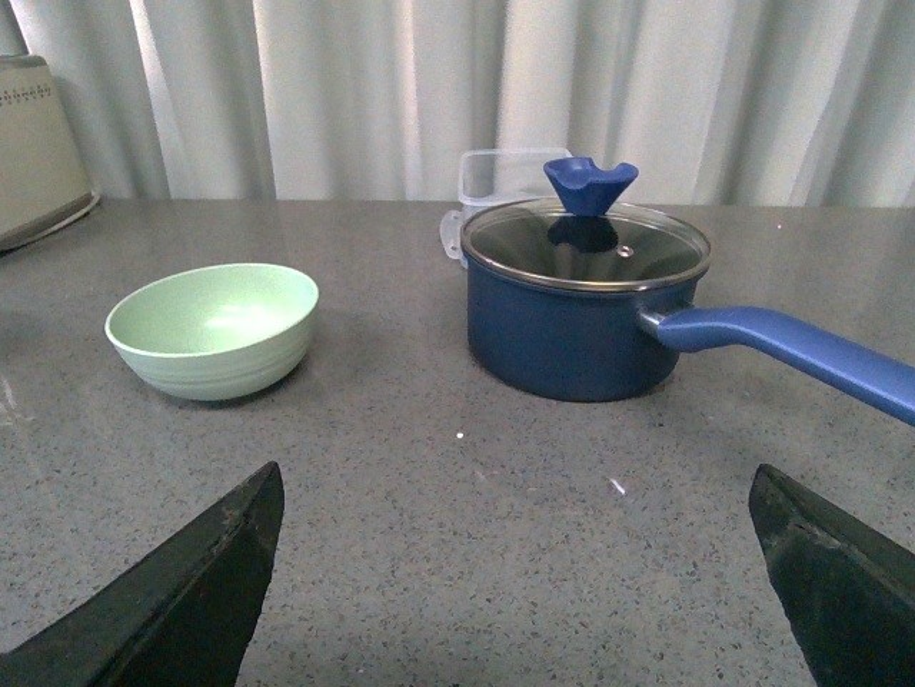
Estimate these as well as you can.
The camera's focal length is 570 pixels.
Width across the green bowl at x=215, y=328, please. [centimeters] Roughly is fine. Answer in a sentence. A gripper closing on the green bowl at x=215, y=328 needs an opening of about 12 centimeters.
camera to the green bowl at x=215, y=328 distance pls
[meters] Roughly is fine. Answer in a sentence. The distance between the lens and the green bowl at x=215, y=328 is 0.44 meters.
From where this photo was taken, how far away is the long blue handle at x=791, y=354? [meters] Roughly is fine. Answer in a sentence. The range from the camera to the long blue handle at x=791, y=354 is 0.26 meters.
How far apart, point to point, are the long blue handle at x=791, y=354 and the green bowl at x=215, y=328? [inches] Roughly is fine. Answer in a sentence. Taking depth into account, the long blue handle at x=791, y=354 and the green bowl at x=215, y=328 are 15 inches apart.
